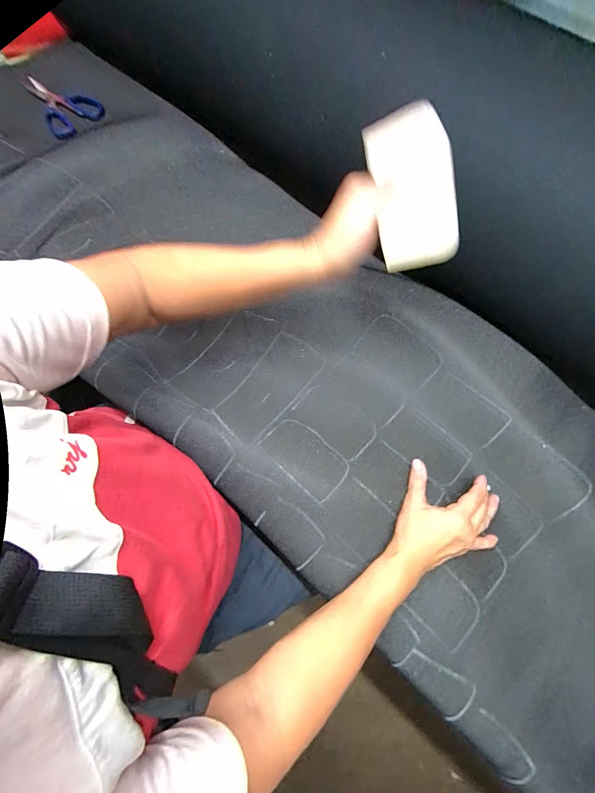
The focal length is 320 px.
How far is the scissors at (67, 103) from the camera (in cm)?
62.2
